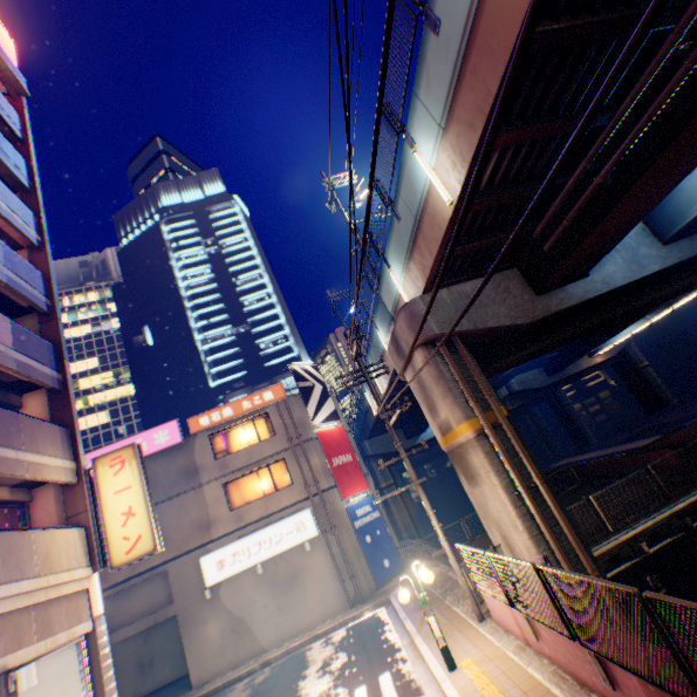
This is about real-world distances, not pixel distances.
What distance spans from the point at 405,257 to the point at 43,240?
1436 cm

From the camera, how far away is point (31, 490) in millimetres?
11407

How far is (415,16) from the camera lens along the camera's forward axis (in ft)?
24.7

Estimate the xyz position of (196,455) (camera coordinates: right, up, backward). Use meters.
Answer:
(-8.84, -6.22, -21.73)

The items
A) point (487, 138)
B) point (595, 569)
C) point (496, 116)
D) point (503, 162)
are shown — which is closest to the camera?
point (496, 116)

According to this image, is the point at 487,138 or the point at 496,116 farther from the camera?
the point at 487,138

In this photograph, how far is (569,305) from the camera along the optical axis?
40.1ft

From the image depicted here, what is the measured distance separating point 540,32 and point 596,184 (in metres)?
4.11

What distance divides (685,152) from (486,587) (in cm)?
1123

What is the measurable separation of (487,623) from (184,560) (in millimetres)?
16017

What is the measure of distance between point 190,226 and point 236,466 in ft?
177

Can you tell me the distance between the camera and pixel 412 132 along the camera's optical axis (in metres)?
9.35

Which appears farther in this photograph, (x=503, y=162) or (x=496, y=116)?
(x=503, y=162)

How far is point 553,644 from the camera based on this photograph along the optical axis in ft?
22.9

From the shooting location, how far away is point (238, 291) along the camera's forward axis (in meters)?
58.8

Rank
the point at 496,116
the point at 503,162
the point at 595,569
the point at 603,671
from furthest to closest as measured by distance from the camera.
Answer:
the point at 595,569 → the point at 503,162 → the point at 603,671 → the point at 496,116

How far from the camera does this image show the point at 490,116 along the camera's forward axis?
22.7ft

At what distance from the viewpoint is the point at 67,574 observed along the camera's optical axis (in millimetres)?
9605

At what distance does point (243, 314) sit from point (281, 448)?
38784 mm

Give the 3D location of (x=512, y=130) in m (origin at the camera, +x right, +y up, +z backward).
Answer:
(3.32, 4.40, -7.65)

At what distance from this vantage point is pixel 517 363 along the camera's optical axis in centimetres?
1395

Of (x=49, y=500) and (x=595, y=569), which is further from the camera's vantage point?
(x=49, y=500)

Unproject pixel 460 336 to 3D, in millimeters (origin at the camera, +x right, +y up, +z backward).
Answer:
(3650, 361, -12127)
